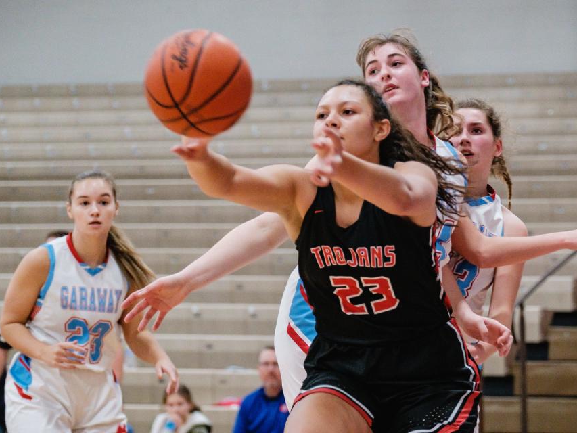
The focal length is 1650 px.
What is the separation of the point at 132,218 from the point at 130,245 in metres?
11.5

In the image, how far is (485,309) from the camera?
45.3ft

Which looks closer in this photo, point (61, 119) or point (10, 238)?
point (10, 238)

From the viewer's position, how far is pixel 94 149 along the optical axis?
902 inches

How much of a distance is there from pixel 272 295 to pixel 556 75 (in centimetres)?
850

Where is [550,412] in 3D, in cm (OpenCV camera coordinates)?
(203, 151, 1272)

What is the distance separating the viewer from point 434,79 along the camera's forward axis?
689 centimetres

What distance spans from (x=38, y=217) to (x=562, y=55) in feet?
28.3

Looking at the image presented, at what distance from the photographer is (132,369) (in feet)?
49.8

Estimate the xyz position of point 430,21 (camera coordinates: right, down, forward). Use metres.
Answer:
(2.17, -2.96, 25.10)

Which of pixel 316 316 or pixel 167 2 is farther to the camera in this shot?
pixel 167 2

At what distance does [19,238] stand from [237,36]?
786 centimetres

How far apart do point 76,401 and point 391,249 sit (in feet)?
10.5

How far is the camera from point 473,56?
24.9m

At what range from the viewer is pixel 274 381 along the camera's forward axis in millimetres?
11318

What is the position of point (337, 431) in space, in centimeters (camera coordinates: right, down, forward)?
(14, 61, 465)

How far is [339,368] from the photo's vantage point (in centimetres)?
500

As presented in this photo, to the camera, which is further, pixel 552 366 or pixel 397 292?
pixel 552 366

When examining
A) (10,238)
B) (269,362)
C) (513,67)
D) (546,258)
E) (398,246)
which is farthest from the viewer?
(513,67)

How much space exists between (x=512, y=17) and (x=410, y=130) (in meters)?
18.9

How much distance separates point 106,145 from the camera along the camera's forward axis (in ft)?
75.8

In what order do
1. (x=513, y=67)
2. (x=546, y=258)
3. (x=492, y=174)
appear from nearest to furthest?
(x=492, y=174) < (x=546, y=258) < (x=513, y=67)

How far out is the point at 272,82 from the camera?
25300mm
